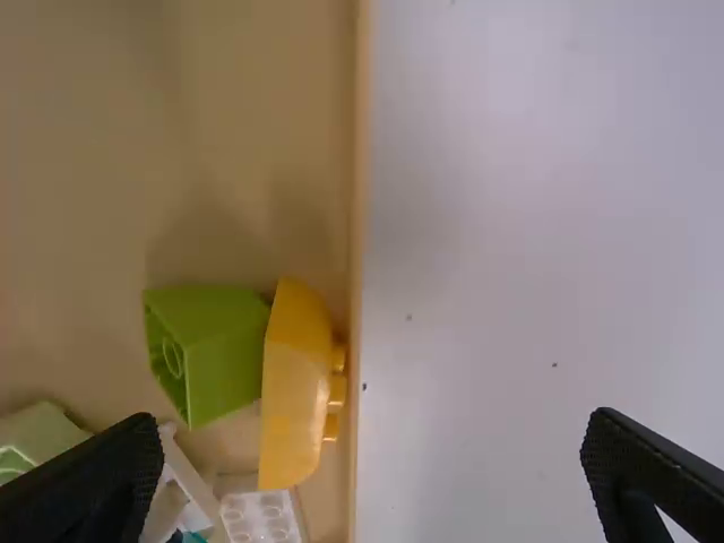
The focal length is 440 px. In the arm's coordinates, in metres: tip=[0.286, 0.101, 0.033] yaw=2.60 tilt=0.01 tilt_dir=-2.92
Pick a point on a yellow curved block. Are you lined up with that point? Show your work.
Yellow curved block: at (295, 390)
Where the gripper would land: (371, 297)
Error right in the image ≈ -0.022 m
Error up in the image ≈ -0.012 m
Image right, in the arm's axes = (cos(yaw), sin(yaw)) = (cos(2.60), sin(2.60)) = (-0.857, 0.516)
Image up, in the arm's axes = (-sin(yaw), cos(yaw)) = (-0.516, -0.857)
Move = error right · image right + error up · image up = -0.022 · (-0.857, 0.516) + (-0.012) · (-0.516, -0.857) = (0.025, -0.001) m
Goal = tip + move = (0.286, 0.101) + (0.025, -0.001) = (0.311, 0.100) m
Distance to move = √(0.025² + (-0.001)²) = 0.025 m
Lined up (within 0.02 m)? 0.025 ≥ 0.02, so no
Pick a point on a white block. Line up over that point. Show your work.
White block: at (258, 519)
Where the gripper would land: (371, 297)
Error right in the image ≈ -0.051 m
Error up in the image ≈ -0.108 m
Image right, in the arm's axes = (cos(yaw), sin(yaw)) = (cos(2.60), sin(2.60)) = (-0.857, 0.516)
Image up, in the arm's axes = (-sin(yaw), cos(yaw)) = (-0.516, -0.857)
Move = error right · image right + error up · image up = -0.051 · (-0.857, 0.516) + (-0.108) · (-0.516, -0.857) = (0.099, 0.066) m
Goal = tip + move = (0.286, 0.101) + (0.099, 0.066) = (0.385, 0.167) m
Distance to move = √(0.099² + 0.066²) = 0.119 m
Lined up before moving (within 0.02 m)? 0.119 ≥ 0.02, so no
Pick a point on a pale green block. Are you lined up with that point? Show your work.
Pale green block: at (40, 439)
Where the gripper would land: (371, 297)
Error right in the image ≈ -0.112 m
Error up in the image ≈ -0.041 m
Image right, in the arm's axes = (cos(yaw), sin(yaw)) = (cos(2.60), sin(2.60)) = (-0.857, 0.516)
Image up, in the arm's axes = (-sin(yaw), cos(yaw)) = (-0.516, -0.857)
Move = error right · image right + error up · image up = -0.112 · (-0.857, 0.516) + (-0.041) · (-0.516, -0.857) = (0.117, -0.023) m
Goal = tip + move = (0.286, 0.101) + (0.117, -0.023) = (0.403, 0.078) m
Distance to move = √(0.117² + (-0.023)²) = 0.119 m
Lined up (within 0.02 m)? 0.119 ≥ 0.02, so no
